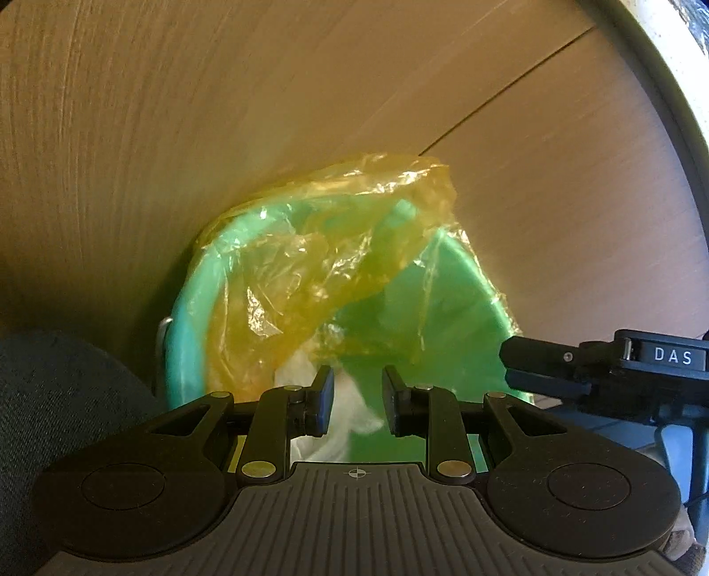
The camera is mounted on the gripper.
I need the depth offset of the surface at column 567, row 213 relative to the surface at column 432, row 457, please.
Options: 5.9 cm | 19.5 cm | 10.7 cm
19.5 cm

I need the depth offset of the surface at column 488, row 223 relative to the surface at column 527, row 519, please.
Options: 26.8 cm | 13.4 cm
26.8 cm

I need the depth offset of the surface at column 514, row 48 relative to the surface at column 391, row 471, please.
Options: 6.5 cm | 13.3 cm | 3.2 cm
13.3 cm

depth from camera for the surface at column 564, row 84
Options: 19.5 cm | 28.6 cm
19.5 cm

